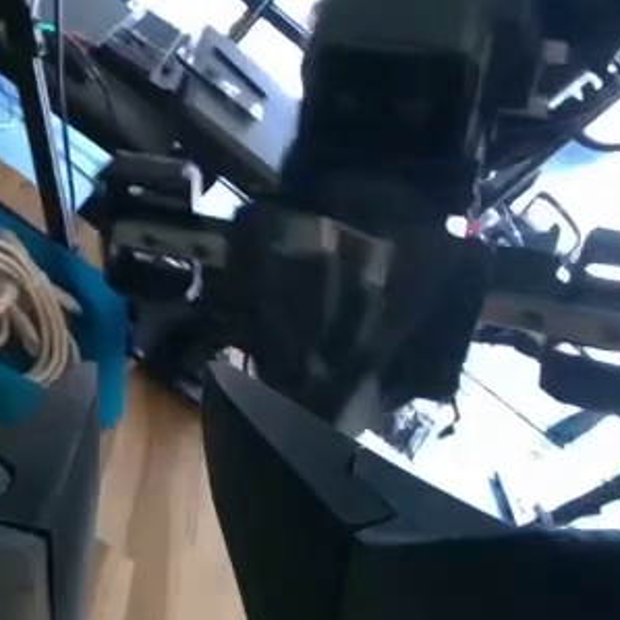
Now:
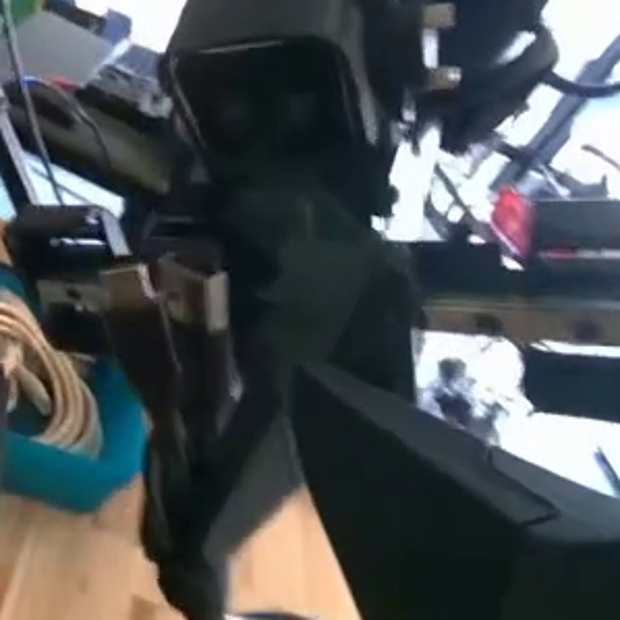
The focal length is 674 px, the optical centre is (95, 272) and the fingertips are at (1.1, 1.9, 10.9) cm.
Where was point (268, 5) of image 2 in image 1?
[414, 15]
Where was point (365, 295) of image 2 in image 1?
[448, 281]
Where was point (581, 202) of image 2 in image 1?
out of view
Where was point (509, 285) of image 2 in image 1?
[558, 290]
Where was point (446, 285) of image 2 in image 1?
[508, 283]
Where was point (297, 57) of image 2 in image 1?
[430, 65]
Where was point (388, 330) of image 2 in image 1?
[464, 312]
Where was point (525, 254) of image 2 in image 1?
[575, 266]
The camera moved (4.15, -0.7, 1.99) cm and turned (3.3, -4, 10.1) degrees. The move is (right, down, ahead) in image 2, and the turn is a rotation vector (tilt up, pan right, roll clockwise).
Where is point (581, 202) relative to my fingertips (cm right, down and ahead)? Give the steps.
Same point in image 1: out of view, so can't triangulate
Depth ≈ 15.4 cm
Right of the camera ≈ 11.3 cm
Down from the camera ≈ -1.6 cm
Offset = (right, down, depth) - fingertips = (11.3, -1.6, 15.4) - (1.1, 1.9, 10.9) = (10.2, -3.5, 4.5) cm
Between the fingers? no
